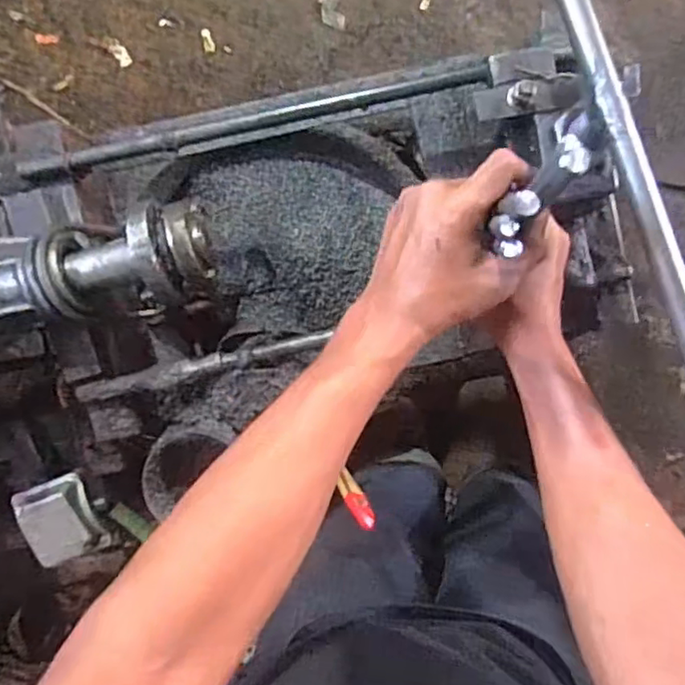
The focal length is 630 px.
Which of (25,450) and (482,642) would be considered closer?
(482,642)

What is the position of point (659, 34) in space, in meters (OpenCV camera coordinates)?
(0.668, -0.641, 1.252)

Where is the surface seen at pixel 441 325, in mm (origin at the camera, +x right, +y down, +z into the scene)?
(64, -10, 388)

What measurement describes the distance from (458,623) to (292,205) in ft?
2.46

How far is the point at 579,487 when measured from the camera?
371 mm

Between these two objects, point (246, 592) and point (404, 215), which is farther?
point (404, 215)

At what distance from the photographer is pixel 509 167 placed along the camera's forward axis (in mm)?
371

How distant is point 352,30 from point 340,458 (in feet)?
3.73

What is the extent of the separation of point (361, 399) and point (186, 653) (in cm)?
15.6

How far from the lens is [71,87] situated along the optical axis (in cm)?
130.1

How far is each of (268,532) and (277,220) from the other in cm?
82.1

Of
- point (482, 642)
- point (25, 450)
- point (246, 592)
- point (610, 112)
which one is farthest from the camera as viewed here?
point (25, 450)

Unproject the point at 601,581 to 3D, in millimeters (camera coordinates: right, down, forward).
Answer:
(150, 137, 343)

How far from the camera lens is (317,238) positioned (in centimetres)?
108.5

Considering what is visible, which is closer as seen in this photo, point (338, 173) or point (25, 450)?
point (25, 450)

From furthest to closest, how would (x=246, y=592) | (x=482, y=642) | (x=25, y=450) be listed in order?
(x=25, y=450)
(x=482, y=642)
(x=246, y=592)

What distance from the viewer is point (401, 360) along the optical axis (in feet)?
1.26

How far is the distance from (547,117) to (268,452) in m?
0.31

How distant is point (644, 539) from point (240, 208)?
924 mm

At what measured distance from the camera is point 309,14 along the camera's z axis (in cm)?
128.0

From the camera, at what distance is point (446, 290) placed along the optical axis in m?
0.38

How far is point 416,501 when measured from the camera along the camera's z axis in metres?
1.01

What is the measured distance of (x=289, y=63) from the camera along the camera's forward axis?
4.204 ft
